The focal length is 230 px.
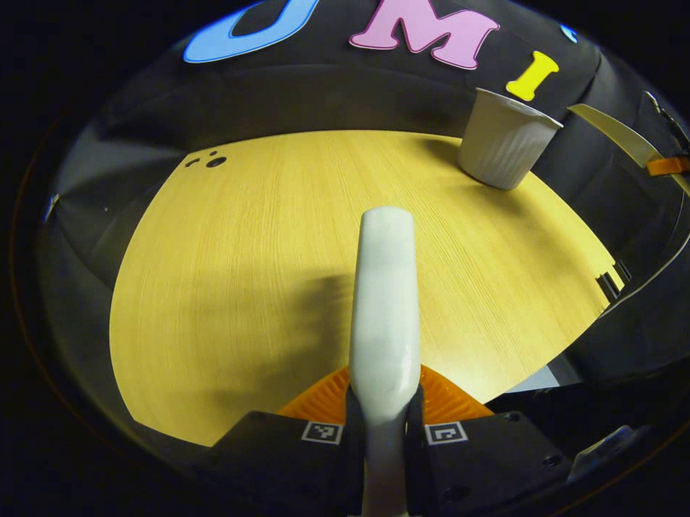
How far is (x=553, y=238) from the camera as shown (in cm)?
32.2

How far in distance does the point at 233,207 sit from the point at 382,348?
358 millimetres

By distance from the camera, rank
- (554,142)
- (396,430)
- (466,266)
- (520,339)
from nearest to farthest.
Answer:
(396,430), (520,339), (466,266), (554,142)

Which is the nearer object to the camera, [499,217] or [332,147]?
[499,217]

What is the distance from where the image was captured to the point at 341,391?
102mm

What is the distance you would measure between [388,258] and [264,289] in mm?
180

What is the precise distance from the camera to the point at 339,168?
0.435 meters

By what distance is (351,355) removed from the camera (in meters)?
0.110

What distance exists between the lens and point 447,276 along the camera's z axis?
268mm

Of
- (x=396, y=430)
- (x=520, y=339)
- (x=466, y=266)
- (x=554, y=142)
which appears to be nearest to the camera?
(x=396, y=430)

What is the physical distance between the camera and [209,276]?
0.268 meters

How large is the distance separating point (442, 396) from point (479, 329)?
17.0 centimetres

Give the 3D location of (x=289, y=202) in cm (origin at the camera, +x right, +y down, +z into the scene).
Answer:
(-9.3, -10.3, 36.0)

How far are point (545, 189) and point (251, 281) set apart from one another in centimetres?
77.7

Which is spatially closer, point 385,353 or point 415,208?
point 385,353

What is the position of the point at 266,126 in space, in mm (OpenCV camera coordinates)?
(-237, -416, 518)

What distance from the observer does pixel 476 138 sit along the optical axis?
36.8 centimetres

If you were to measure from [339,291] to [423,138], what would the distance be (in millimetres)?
603

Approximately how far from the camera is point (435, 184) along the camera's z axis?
0.411 meters

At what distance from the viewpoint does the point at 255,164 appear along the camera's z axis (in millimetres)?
451

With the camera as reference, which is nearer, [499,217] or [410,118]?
[499,217]

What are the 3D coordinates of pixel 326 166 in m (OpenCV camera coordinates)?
(-0.043, -0.213, 0.439)

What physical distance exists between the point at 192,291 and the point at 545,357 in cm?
46.8
